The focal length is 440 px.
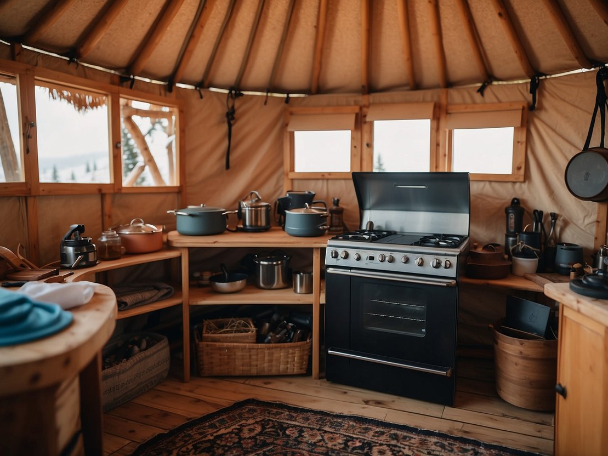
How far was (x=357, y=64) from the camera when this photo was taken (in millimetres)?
3699

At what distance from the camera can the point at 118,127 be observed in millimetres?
3339

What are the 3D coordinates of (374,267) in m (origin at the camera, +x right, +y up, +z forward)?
(0.46, -0.25, 2.84)

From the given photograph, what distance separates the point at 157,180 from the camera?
12.3ft

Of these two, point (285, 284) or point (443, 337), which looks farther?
point (285, 284)

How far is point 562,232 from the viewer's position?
3.28 meters

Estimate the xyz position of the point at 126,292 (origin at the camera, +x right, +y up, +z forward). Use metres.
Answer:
(-1.25, -0.45, 3.10)

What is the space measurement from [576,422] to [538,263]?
153cm

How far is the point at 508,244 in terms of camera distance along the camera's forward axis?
333cm

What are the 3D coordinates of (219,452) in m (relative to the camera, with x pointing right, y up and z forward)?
(-0.45, -1.19, 2.33)

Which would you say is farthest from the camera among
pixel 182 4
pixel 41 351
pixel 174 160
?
pixel 174 160

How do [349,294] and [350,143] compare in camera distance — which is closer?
[349,294]

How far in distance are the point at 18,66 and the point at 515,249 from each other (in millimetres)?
3516

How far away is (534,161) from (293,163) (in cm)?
199

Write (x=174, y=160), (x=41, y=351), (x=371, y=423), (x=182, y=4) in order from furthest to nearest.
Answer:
(x=174, y=160), (x=182, y=4), (x=371, y=423), (x=41, y=351)

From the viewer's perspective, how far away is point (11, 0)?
2393mm

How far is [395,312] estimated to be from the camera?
2869 millimetres

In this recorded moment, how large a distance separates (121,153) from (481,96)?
2871 millimetres

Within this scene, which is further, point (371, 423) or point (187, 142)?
point (187, 142)

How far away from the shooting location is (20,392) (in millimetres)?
1133

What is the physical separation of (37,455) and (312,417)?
1.69 meters

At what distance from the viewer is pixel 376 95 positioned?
3808 millimetres

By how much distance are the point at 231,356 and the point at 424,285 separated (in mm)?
1453
